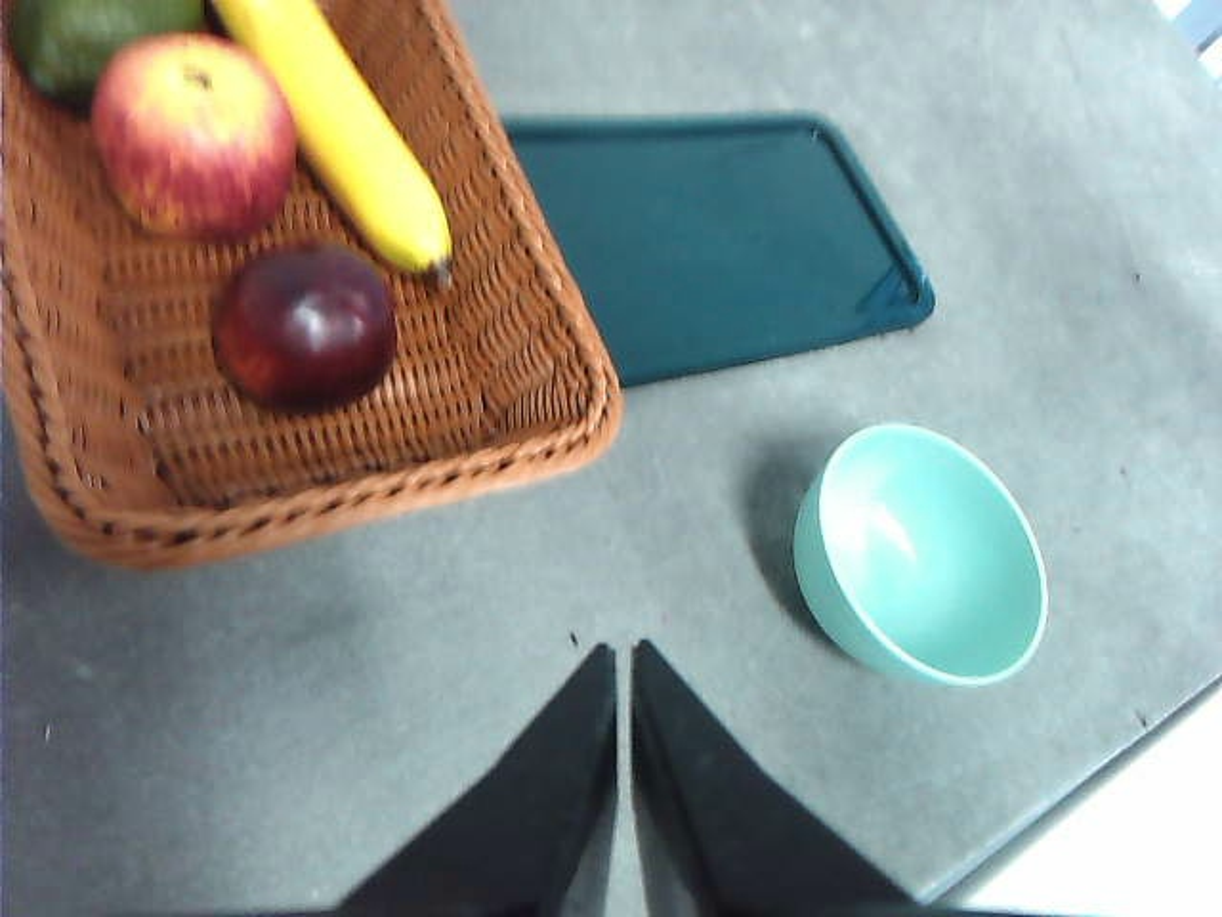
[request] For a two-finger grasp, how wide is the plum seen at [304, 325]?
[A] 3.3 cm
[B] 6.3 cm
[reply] B
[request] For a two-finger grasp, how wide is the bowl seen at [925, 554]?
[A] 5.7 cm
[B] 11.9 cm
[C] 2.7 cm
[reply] B
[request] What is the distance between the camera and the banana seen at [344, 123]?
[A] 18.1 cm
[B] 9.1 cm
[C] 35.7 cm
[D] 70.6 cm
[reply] C
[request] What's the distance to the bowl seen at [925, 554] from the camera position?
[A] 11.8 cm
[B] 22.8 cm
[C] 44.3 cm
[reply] C
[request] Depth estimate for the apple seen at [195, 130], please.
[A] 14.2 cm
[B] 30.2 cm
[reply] B
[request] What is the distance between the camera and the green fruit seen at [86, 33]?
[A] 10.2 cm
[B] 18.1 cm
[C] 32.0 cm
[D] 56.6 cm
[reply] C
